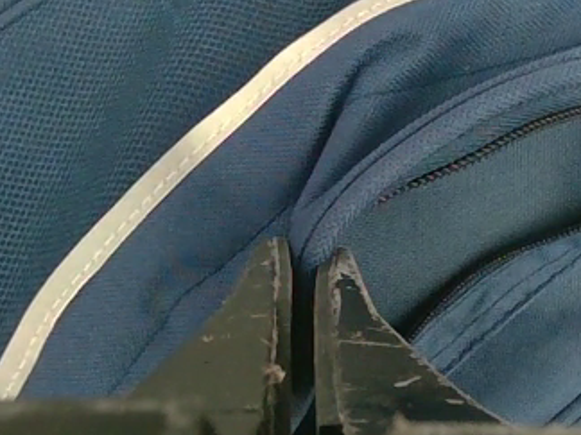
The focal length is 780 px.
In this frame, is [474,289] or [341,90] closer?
[341,90]

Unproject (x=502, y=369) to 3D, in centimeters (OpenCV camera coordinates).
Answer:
(6.1, 4.3, 22.2)

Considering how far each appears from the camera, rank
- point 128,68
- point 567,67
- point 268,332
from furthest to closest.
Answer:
point 128,68 → point 567,67 → point 268,332

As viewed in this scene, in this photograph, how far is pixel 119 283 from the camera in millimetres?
171

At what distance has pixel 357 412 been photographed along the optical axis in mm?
75

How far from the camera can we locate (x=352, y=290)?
118 millimetres

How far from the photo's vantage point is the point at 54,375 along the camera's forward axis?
17.3 centimetres

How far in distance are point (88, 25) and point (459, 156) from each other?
4.63 inches

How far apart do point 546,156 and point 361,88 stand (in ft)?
0.285

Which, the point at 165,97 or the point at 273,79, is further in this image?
the point at 165,97

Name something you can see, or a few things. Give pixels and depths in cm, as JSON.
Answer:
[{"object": "student bag", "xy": [248, 97], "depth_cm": 16.5}]

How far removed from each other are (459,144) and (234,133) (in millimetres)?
47

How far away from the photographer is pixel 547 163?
0.727 ft

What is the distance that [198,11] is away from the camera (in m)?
0.222

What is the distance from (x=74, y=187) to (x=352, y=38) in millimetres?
93

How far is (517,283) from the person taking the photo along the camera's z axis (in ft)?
0.725

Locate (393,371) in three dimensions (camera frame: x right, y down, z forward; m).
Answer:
(0.012, 0.017, 0.088)

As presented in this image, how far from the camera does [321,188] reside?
5.86 inches
